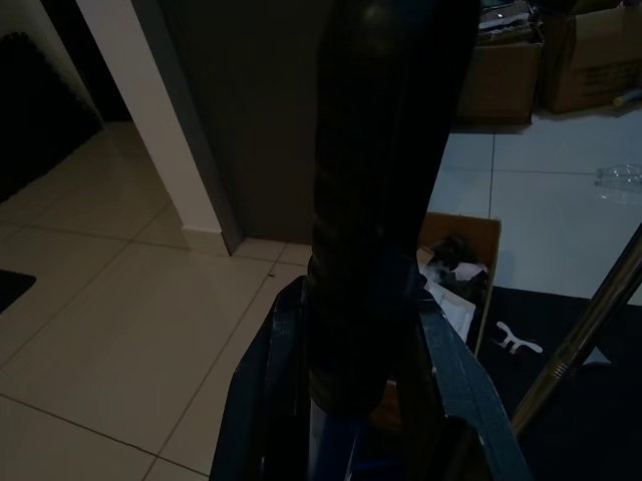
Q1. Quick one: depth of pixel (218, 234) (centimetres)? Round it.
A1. Roughly 111 cm.

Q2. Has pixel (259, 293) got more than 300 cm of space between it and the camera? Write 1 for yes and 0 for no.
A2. 0

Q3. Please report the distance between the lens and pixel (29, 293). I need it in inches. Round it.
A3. Roughly 45 in.

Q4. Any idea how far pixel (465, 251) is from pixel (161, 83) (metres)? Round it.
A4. Roughly 0.76 m.

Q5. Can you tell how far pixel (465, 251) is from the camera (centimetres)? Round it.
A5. Roughly 88 cm.

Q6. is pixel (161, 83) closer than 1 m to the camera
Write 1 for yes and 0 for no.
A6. 1

